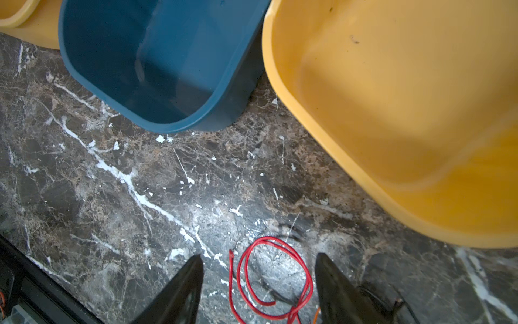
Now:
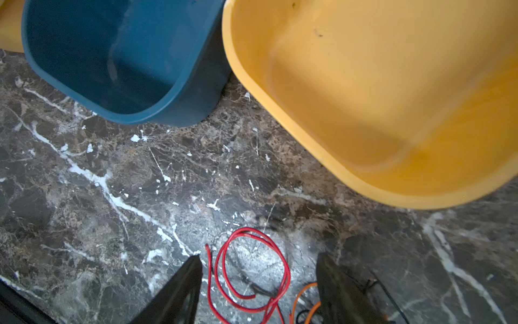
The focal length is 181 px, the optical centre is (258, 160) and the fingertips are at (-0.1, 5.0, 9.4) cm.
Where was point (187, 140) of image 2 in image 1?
[211, 144]
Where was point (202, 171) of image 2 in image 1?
[226, 176]
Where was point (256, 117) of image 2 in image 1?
[283, 125]
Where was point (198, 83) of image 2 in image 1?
[231, 93]
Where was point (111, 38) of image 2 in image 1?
[138, 38]
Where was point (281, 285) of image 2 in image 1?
[302, 294]
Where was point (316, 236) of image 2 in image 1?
[340, 250]
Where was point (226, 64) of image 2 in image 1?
[257, 70]
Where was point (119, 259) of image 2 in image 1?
[143, 255]
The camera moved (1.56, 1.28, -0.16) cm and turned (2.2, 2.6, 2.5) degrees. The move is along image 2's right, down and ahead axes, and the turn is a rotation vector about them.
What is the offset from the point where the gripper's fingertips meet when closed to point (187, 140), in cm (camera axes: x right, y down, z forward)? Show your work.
Match in image 1: (211, 144)
Lens distortion: small
With the camera's turn undone = (211, 144) rotated by (-2.2, -2.6, -2.5) degrees = (202, 153)
Parallax in x = 202 − 187 = 15 px
Pixels from centre = 202 − 258 = -56 px
Depth = (focal length × move right − pixels from centre × move ahead) ÷ parallax = (181 × 1.56 − (-56) × (-0.16)) ÷ 15 = (282.36 − 8.96) ÷ 15 = 273.4 ÷ 15 = 18.2 cm
Right of the camera ≈ -7.2 cm
Down from the camera ≈ -1.8 cm
Offset = (right, down, depth) − fingertips = (-7.2, -1.8, 18.2) − (-0.1, 5.0, 9.4) = (-7.1, -6.8, 8.8) cm
Between the fingers? no
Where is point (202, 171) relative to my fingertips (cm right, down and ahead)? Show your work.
Match in image 1: (226, 176)
Lens distortion: small
With the camera's turn undone = (226, 176) rotated by (-2.2, -2.6, -2.5) degrees = (218, 185)
Parallax in x = 218 − 202 = 16 px
Pixels from centre = 218 − 258 = -40 px
Depth = (focal length × move right − pixels from centre × move ahead) ÷ parallax = (181 × 1.56 − (-40) × (-0.16)) ÷ 16 = (282.36 − 6.4) ÷ 16 = 275.96 ÷ 16 = 17.2 cm
Right of the camera = (x − centre x) × depth ÷ focal length = (202 − 258) × 17.2 ÷ 181 = -5.3 cm
Down from the camera = (y − centre y) × depth ÷ focal length = (171 − 160) × 17.2 ÷ 181 = 1.0 cm
Offset = (right, down, depth) − fingertips = (-5.3, 1.0, 17.2) − (-0.1, 5.0, 9.4) = (-5.2, -4.0, 7.8) cm
Between the fingers? no
